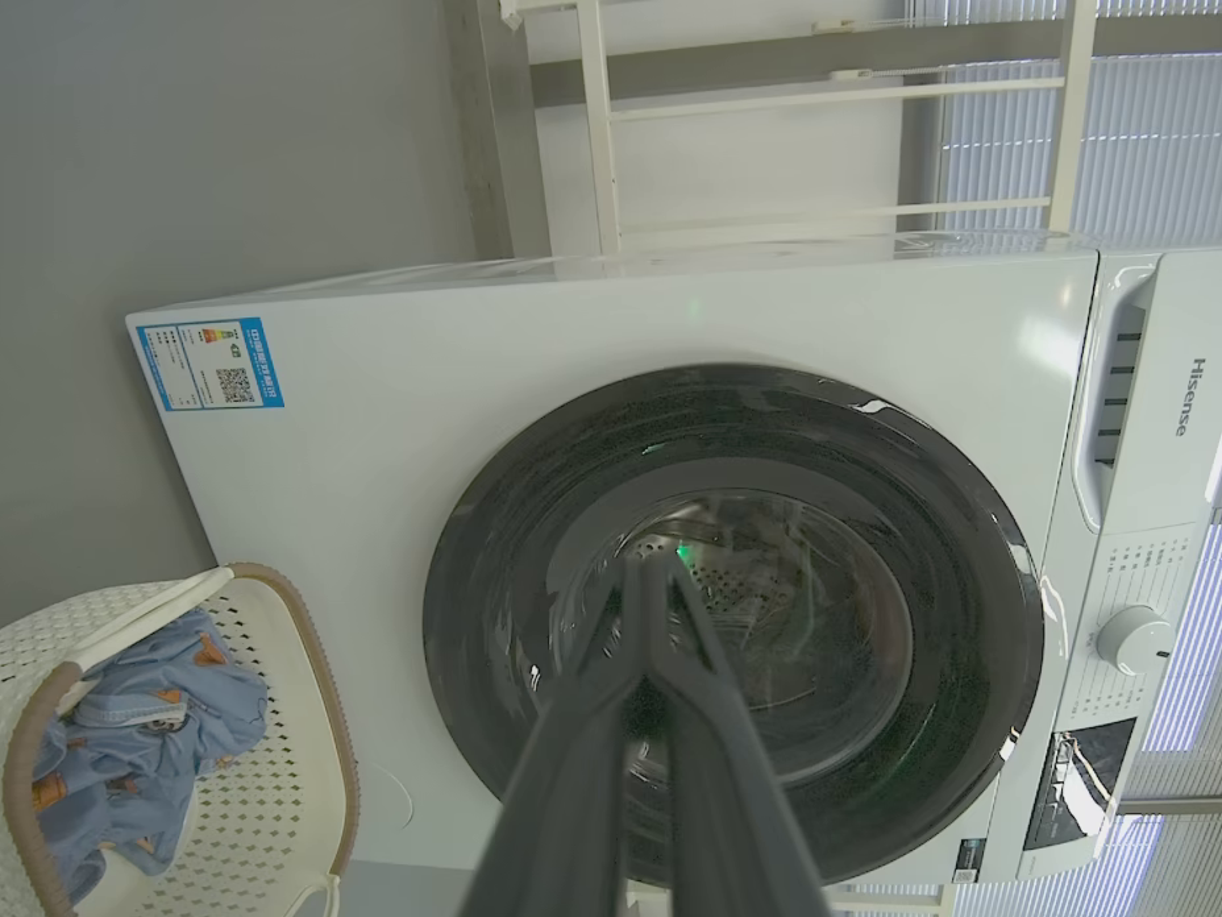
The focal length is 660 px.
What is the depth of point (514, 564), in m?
0.475
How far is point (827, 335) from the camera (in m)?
0.410
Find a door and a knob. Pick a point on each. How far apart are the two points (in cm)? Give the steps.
Door: pixel (942, 555), depth ≈ 44.4 cm
Knob: pixel (1135, 643), depth ≈ 48.3 cm
Offset across the image ≈ 18.0 cm
Depth offset = 48.3 - 44.4 = 3.9 cm
Total distance = sqrt(offset across the image^2 + depth offset^2) = sqrt(18.0^2 + 3.9^2) = 18.4 cm
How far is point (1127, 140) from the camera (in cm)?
108.6
